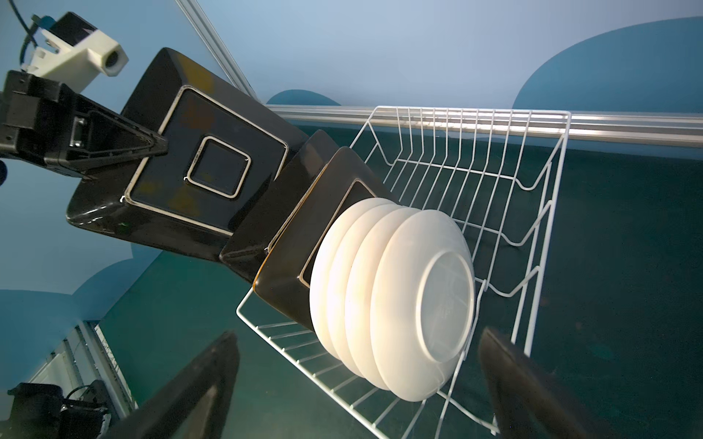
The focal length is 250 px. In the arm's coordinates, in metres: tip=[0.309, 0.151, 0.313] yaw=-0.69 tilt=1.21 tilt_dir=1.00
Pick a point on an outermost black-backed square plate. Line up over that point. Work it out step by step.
Outermost black-backed square plate: at (348, 183)
Spot straight below the gripper: (418, 396)
Gap right in the picture ~ -0.038 m
Gap up in the picture ~ 0.197 m
Picture right, in the arm's axes = (cos(yaw), sin(yaw)) = (cos(-0.69), sin(-0.69)) = (0.771, -0.637)
Picture up, in the arm's axes = (-sin(yaw), cos(yaw)) = (0.637, 0.771)
Move = gap right * picture right + gap up * picture up = -0.038 * (0.771, -0.637) + 0.197 * (0.637, 0.771) = (0.096, 0.176) m
New position = tip + move = (0.309, 0.151) + (0.096, 0.176) = (0.405, 0.327) m
Length of the move = sqrt(0.096**2 + 0.176**2) = 0.200 m
Lined up already (within 0.02 m)? 0.200 >= 0.02, so no
